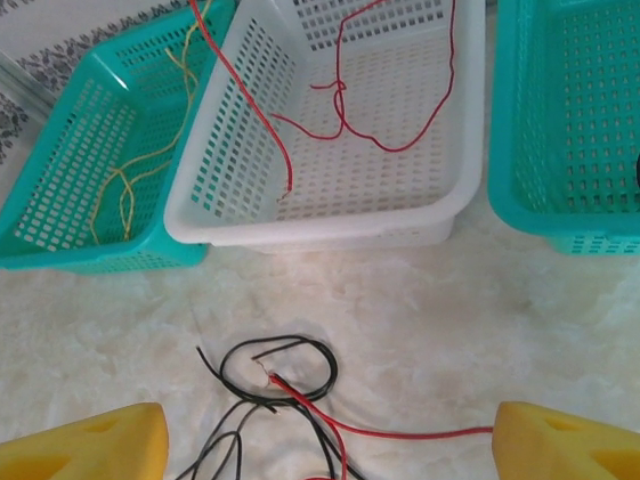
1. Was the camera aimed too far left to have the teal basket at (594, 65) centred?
yes
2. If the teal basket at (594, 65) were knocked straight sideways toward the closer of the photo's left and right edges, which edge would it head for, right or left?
right
